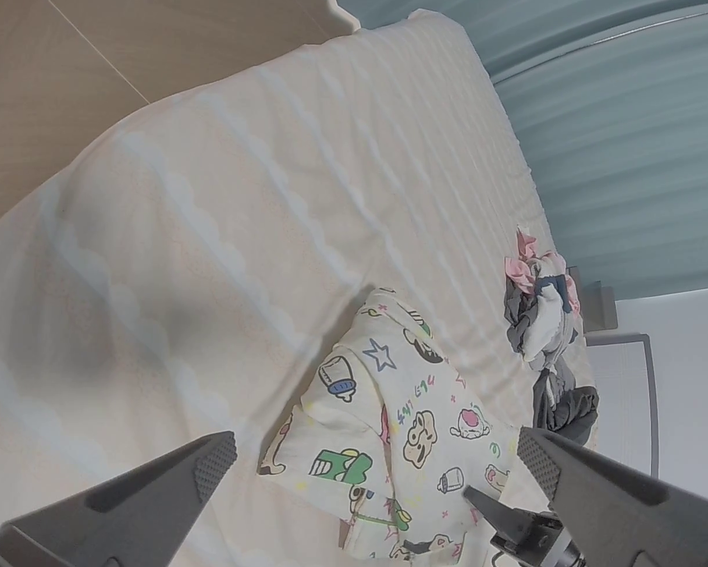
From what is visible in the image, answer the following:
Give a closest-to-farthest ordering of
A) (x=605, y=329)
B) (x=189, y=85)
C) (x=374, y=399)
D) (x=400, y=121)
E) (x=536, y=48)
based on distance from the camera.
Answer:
(x=374, y=399) → (x=400, y=121) → (x=189, y=85) → (x=536, y=48) → (x=605, y=329)

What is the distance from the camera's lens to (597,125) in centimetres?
99.9

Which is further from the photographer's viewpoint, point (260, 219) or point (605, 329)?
point (605, 329)

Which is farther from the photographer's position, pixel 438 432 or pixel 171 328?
pixel 438 432

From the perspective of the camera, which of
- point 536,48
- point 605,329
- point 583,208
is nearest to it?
point 536,48

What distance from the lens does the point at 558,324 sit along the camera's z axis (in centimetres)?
59.7

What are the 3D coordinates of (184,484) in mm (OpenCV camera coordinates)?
(-44, 51, 64)

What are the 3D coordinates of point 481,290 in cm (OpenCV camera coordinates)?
(22.5, 1.3, 50.6)

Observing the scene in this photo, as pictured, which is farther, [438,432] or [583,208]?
[583,208]

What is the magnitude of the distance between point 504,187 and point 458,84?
0.296 metres

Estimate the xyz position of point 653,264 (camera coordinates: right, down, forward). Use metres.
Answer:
(1.854, -0.125, 1.359)

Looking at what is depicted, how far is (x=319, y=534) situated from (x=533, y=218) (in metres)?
1.110

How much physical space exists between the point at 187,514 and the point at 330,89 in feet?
1.243

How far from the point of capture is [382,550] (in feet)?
0.770

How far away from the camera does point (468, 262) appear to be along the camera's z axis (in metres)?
0.482

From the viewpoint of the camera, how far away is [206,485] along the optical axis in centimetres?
7.3

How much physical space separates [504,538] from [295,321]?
0.299 m

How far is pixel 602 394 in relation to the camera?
1367 millimetres

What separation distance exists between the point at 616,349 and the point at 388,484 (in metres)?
2.094

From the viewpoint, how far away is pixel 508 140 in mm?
929

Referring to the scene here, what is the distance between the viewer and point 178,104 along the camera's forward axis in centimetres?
20.4

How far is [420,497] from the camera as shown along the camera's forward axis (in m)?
0.227

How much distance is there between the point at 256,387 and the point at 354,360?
2.93 inches
